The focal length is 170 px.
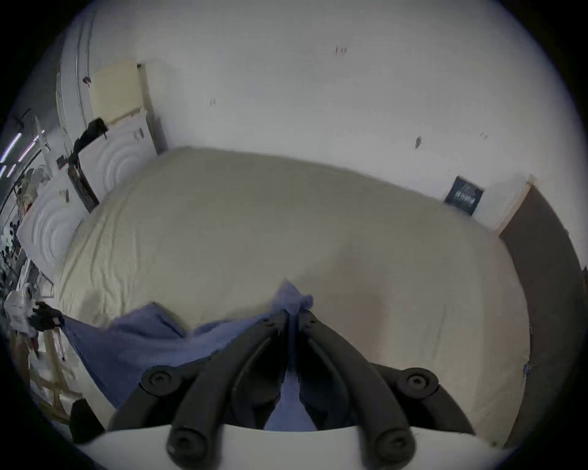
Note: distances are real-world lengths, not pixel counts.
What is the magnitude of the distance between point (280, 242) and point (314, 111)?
55.4cm

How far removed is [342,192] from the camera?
1.755 ft

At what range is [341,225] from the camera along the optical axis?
0.43 meters

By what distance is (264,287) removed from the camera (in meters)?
0.32

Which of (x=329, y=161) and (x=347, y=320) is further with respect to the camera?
(x=329, y=161)

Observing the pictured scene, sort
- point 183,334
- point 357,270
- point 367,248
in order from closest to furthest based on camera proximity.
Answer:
point 183,334
point 357,270
point 367,248

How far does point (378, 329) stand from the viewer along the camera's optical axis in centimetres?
26.0

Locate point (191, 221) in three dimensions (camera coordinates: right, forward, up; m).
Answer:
(-0.292, 0.438, 0.039)

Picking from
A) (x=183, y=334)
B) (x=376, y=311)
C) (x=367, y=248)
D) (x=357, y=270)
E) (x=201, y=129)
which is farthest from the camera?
(x=201, y=129)

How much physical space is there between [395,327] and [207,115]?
1.18 m

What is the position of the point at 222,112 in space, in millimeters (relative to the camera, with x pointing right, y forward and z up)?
(-373, 706, 637)

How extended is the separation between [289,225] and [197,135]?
0.95 meters

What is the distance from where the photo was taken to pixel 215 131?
2.630 feet

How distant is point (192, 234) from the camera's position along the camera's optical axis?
405 millimetres

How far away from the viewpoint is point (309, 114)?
59.4 cm

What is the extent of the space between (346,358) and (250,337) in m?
0.05

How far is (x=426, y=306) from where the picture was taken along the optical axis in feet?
0.91

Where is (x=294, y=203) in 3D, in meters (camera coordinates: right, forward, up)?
(0.002, 0.493, 0.093)

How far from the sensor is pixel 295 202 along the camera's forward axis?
1.626ft

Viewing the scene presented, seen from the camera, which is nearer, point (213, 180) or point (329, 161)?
point (213, 180)

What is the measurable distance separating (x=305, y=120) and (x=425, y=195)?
579mm

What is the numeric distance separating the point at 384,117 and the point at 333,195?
0.38 metres

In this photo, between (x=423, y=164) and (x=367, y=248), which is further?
(x=423, y=164)
